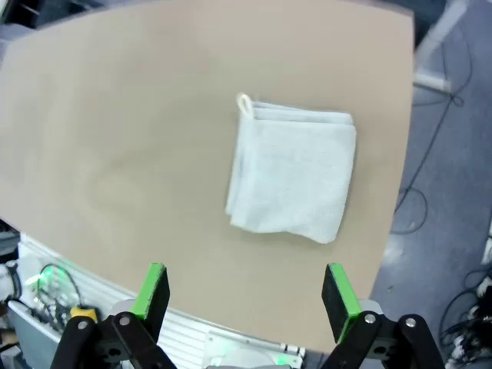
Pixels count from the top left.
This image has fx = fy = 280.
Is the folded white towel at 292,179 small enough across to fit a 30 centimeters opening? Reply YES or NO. YES
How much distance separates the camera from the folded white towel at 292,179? 39.0 centimeters
